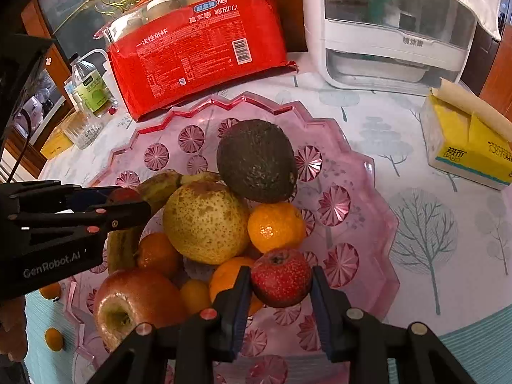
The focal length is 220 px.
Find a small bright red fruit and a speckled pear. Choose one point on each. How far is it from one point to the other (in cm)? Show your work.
Small bright red fruit: at (281, 276), depth: about 10.2 cm
Speckled pear: at (204, 221), depth: about 13.7 cm
Gap across the image: about 5.6 cm
Depth gap = 13.7 - 10.2 = 3.5 cm
Distance = sqrt(gap across the image^2 + depth gap^2) = sqrt(5.6^2 + 3.5^2) = 6.6 cm
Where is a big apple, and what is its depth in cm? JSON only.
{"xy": [136, 300], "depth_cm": 9.6}
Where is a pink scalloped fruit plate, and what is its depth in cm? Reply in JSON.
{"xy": [373, 198], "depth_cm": 12.8}
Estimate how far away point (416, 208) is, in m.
0.190
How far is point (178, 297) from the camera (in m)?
0.125
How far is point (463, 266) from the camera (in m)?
0.157
